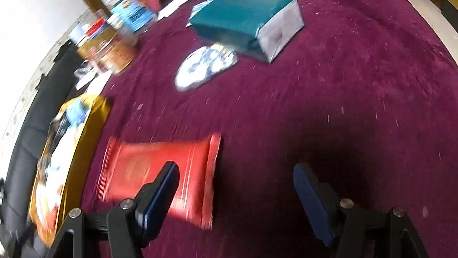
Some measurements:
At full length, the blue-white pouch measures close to 92 mm.
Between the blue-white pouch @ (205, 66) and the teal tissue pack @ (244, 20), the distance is 74 mm.
